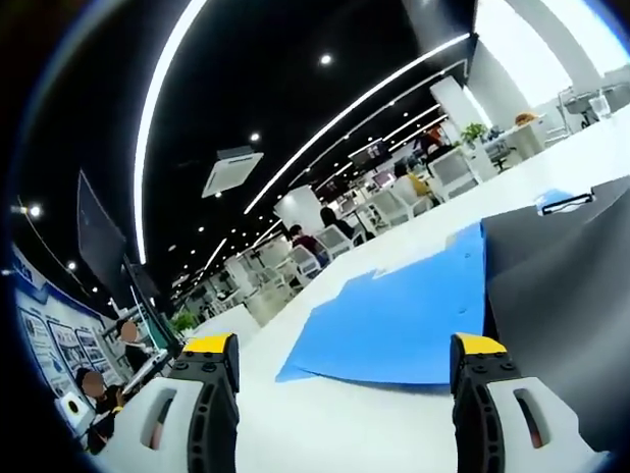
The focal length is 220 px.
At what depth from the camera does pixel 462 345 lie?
7.8cm

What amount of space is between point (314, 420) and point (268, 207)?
546.1cm

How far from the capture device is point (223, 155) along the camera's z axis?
317.1cm

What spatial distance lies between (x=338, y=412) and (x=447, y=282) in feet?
0.677

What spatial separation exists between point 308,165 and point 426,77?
13.531 ft

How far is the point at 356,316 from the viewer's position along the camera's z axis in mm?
343

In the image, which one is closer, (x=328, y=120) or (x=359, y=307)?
(x=359, y=307)

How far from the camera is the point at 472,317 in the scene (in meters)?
0.155

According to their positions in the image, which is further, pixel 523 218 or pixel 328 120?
pixel 328 120

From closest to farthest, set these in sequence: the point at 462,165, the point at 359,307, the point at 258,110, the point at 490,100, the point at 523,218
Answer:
the point at 523,218, the point at 359,307, the point at 462,165, the point at 258,110, the point at 490,100

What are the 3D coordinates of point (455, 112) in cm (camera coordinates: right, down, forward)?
(402.3, -377.4, 460.5)

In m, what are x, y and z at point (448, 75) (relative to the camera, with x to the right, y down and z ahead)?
(3.799, -4.955, 4.184)

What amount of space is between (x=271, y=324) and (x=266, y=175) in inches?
180.83

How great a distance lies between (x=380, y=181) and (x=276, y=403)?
12.433 feet

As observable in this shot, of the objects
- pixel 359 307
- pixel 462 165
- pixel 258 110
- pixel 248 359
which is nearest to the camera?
pixel 359 307

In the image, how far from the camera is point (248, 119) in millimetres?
2943

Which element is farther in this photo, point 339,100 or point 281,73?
point 339,100

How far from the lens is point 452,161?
2.001 m

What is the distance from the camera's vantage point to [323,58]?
2.343 metres

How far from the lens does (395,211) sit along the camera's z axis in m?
2.797

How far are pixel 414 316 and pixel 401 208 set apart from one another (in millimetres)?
2704

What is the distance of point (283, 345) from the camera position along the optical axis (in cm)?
47.0

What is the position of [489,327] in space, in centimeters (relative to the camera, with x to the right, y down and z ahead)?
(16.5, 8.9, 14.2)
